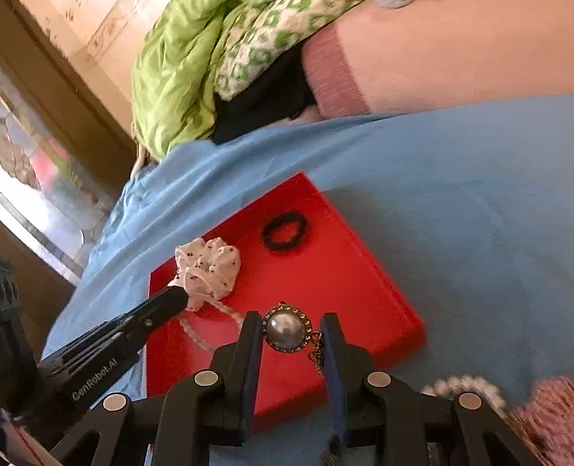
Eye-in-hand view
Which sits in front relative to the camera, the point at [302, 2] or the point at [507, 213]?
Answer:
the point at [507, 213]
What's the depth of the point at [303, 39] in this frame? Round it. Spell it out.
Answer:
eighteen inches
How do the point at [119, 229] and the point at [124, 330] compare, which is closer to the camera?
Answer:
the point at [124, 330]
